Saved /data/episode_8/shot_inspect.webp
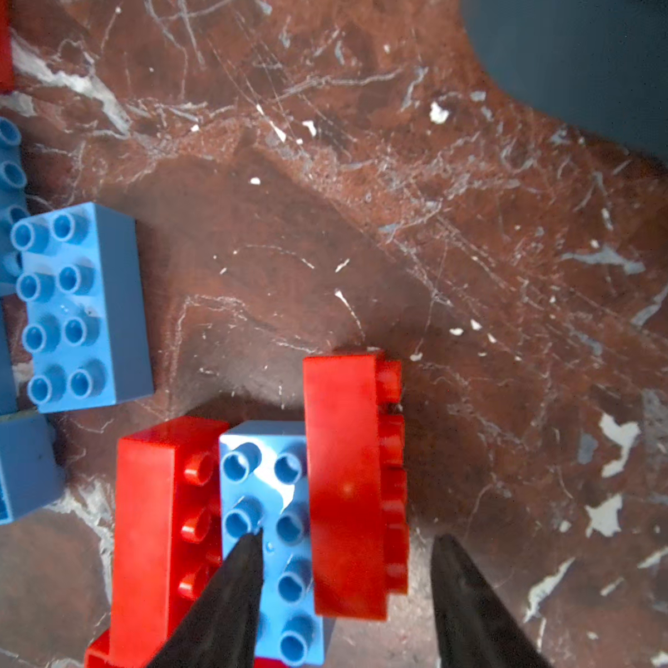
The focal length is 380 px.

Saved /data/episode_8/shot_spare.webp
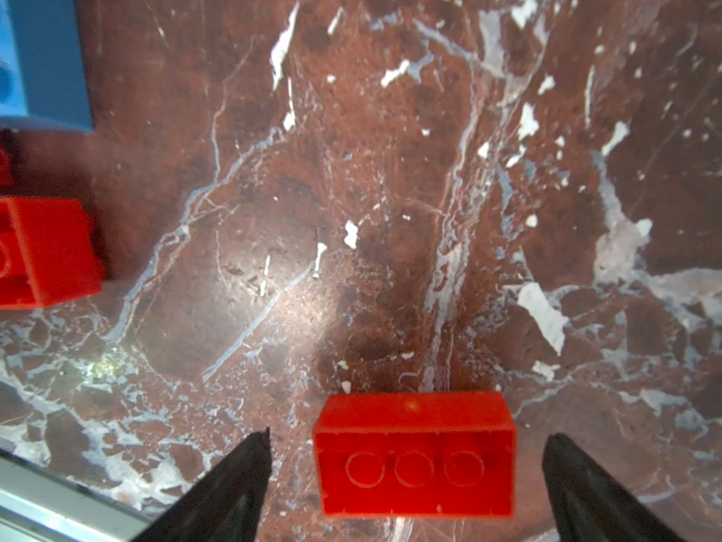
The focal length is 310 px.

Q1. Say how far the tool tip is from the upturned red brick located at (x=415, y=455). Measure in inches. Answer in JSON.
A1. {"answer_in": 0.3}

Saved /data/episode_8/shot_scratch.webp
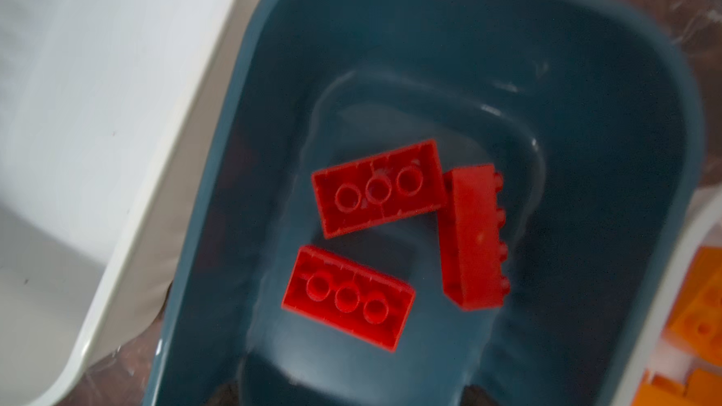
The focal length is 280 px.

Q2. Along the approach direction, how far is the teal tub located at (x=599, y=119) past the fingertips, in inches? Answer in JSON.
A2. {"answer_in": 2.2}

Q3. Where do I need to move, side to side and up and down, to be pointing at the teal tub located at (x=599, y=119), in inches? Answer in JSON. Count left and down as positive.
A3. {"left_in": -4.1, "down_in": -3.1}

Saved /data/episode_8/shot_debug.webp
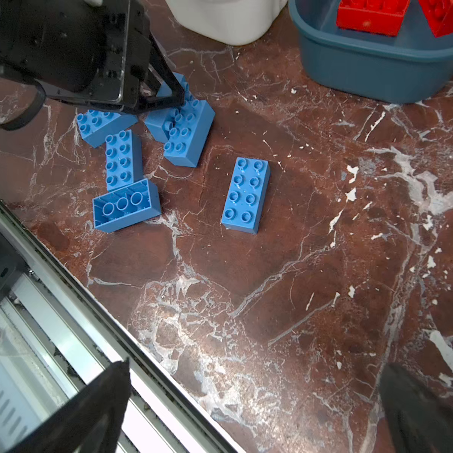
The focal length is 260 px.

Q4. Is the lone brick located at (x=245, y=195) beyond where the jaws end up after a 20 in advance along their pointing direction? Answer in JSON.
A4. {"answer": false}

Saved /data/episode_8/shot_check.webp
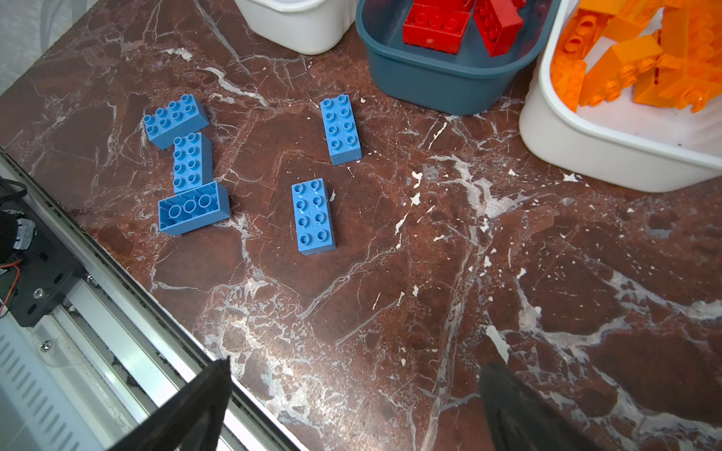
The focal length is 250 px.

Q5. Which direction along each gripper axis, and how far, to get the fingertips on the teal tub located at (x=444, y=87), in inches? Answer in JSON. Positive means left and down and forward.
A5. {"left_in": -3.4, "down_in": -3.5, "forward_in": 7.7}

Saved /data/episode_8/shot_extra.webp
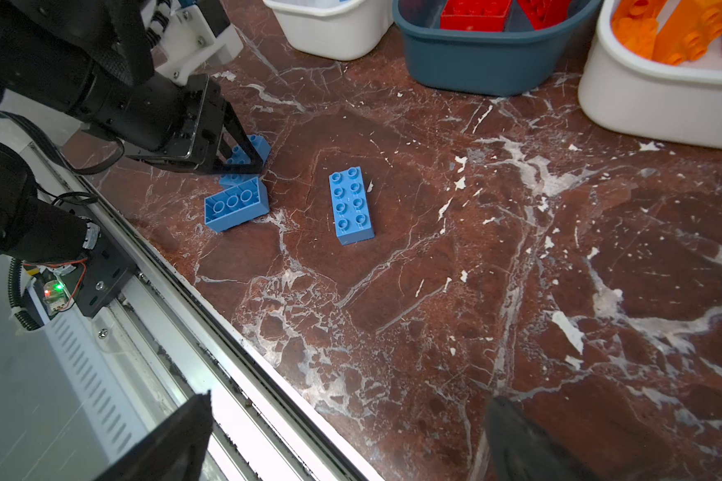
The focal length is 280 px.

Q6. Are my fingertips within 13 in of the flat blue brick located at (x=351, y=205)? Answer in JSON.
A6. {"answer": true}

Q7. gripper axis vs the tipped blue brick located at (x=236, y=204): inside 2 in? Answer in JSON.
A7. {"answer": false}

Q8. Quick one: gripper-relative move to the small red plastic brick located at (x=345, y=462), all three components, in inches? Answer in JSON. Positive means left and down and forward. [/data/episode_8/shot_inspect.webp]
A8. {"left_in": -0.1, "down_in": -0.6, "forward_in": 0.5}

